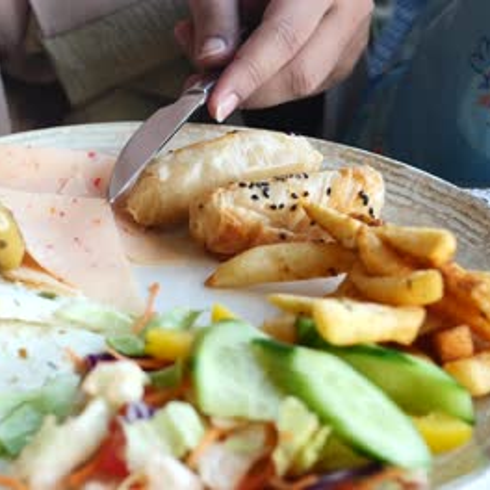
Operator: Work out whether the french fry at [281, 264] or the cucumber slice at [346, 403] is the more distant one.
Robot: The french fry, I'd say.
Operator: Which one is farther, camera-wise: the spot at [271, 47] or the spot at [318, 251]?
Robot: The spot at [271, 47] is further away.
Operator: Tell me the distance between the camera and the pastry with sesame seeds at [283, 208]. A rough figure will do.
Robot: The depth is 609 millimeters.
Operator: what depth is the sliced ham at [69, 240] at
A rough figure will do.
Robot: Maybe 602 millimeters.
